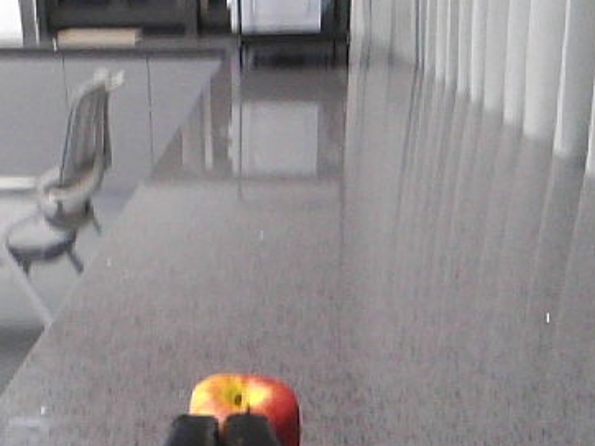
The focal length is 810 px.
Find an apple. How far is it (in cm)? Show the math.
Position in the image: (221, 395)
Endpoints: (202, 380), (300, 430)
Size in the image = √((300 - 202)² + (430 - 380)²) = 110 px
Actual size ≈ 6.1 cm
Depth = focal length × actual size / size in the image = 810 × 6.1 / 110 = 44.9 cm
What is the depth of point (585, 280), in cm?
77.1
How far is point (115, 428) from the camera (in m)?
0.537
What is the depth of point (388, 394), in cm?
57.5
